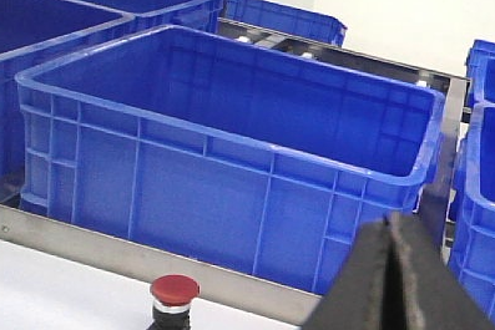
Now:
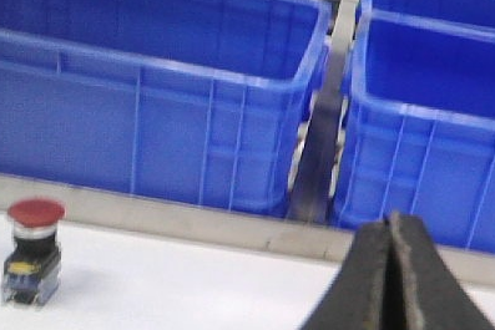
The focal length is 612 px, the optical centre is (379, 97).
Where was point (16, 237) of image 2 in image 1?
[155, 313]
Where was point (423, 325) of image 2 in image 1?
on the gripper
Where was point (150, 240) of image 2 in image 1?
[266, 319]
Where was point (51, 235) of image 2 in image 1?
[185, 313]
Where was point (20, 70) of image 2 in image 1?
[171, 152]
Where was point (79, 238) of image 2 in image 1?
[204, 314]
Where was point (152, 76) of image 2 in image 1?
[283, 164]
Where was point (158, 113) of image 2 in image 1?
[284, 199]
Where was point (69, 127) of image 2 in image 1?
[205, 205]
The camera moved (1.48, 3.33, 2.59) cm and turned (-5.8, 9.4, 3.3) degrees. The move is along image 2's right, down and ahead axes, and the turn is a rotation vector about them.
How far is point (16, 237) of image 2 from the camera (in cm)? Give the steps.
In image 1: (155, 313)
Lens distortion: too large to triangulate
Estimated depth ≈ 45.6 cm
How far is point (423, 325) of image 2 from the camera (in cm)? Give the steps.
In image 1: it moves with the camera, so can't triangulate
Estimated depth ≈ 7.8 cm
